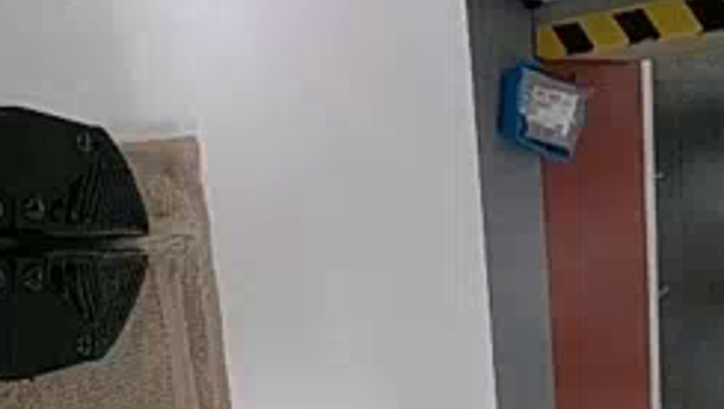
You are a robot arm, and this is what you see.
(1) Which is further into the scene, pixel (544, 386) or pixel (342, 217)?
Solution: Probably pixel (544, 386).
(2) I'd like the distance from the camera to pixel (692, 84).
Solution: About 3.08 metres from the camera.
(3) Check if pixel (60, 143) is closer to camera than pixel (621, 140).
Solution: Yes
(4) Taking 0.9 metres as the threshold, is pixel (535, 10) beyond it from the camera?
Solution: Yes
(5) Can you tell how far pixel (185, 300) is from the camera?
Solution: 0.24 metres from the camera.
